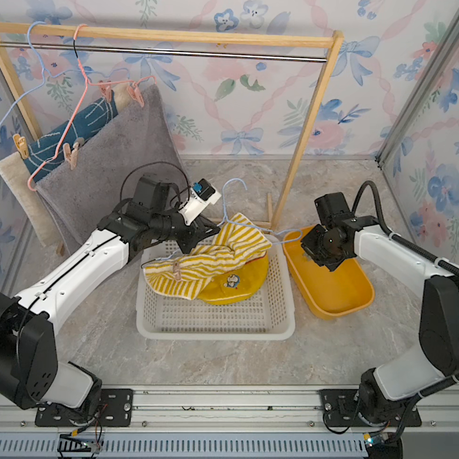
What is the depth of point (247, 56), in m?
0.605
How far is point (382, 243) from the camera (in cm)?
59.8
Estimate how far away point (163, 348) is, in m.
0.838
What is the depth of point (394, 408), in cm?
69.4
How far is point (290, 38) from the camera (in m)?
0.575
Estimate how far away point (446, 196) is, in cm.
96.5
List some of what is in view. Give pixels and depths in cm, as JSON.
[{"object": "dark teal patterned towel", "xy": [44, 151], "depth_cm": 73.1}, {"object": "orange clothespin", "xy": [20, 142], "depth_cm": 66.6}, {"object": "metal hanging rod", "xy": [14, 44], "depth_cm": 63.2}, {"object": "grey terry towel", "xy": [138, 142], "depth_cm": 85.0}, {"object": "beige towel", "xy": [15, 171], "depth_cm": 71.3}, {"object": "aluminium base rail", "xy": [212, 422], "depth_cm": 74.8}]
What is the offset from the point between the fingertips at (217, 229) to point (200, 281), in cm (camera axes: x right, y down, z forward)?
-3.8, 13.4, 7.1
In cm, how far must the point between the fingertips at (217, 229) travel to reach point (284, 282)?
21.5
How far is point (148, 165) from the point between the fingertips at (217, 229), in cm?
23.4
